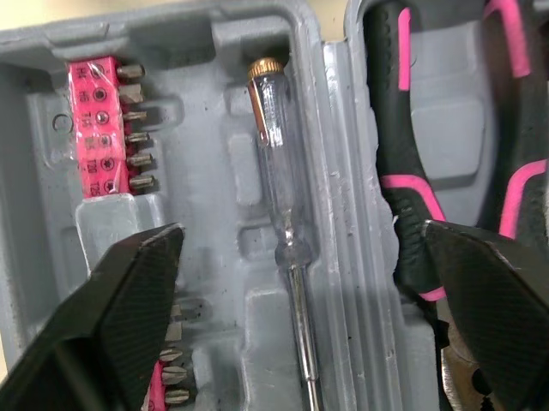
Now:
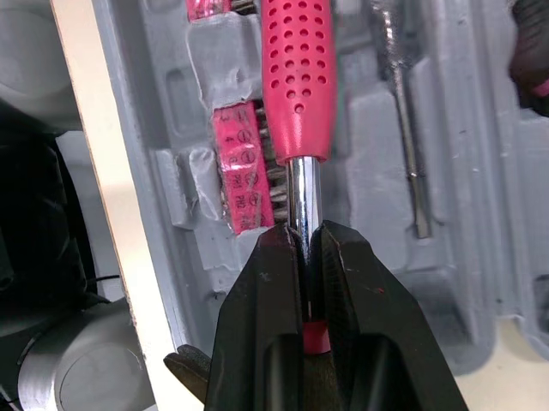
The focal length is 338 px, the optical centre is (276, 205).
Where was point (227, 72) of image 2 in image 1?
hidden
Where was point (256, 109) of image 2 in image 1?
hidden
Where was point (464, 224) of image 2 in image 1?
out of view
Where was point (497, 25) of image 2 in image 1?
[382, 241]
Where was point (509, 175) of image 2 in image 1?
[391, 381]
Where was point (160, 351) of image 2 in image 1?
out of view
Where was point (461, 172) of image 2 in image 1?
[348, 375]
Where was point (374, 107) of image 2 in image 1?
[269, 300]
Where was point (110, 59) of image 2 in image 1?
out of view
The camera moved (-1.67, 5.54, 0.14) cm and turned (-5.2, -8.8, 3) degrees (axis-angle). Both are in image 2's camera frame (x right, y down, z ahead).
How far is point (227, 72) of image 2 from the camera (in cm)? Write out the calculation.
In image 1: hidden, so can't triangulate
Depth ≈ 11.9 cm
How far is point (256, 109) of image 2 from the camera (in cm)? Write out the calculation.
In image 1: hidden, so can't triangulate
Depth ≈ 12.2 cm
